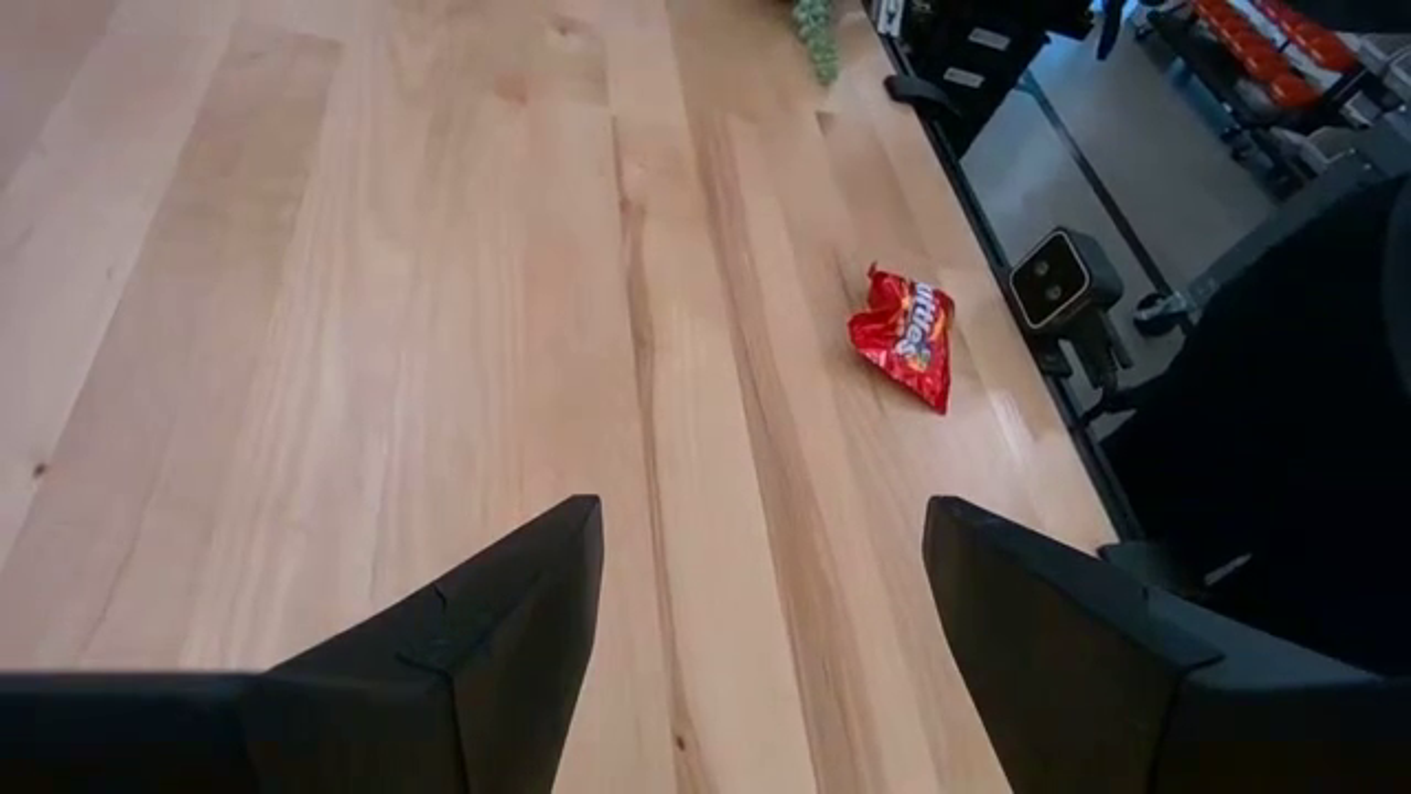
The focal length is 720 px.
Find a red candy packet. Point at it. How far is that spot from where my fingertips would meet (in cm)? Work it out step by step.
Where the fingertips would meet: at (778, 530), depth ≈ 11.0 cm
Red candy packet: at (898, 329), depth ≈ 35.5 cm
Ahead = object depth − fingertip depth = 35.5 − 11.0 = 24.5 cm
Right of the fingertips ≈ 8.3 cm
Down from the fingertips ≈ -5.7 cm
Distance = √(ahead² + right² + down²) = √(24.5² + 8.3² + (-5.7)²) = 26.5 cm
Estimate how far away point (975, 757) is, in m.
0.255
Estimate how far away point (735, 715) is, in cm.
23.7
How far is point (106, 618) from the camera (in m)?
0.197
